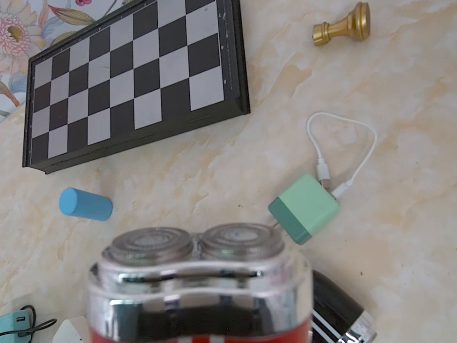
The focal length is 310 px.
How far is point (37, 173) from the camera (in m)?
0.475
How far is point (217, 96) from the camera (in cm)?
30.7
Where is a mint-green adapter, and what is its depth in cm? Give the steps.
Location: (304, 208)
Endpoints: (287, 189), (322, 228)
Apparent size = √((322 - 287)² + (228 - 189)²) = 52 px
Actual size ≈ 4.3 cm
Distance from the camera = focal length × actual size / apparent size = 310 × 4.3 / 52 = 25.6 cm
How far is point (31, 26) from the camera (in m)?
0.441
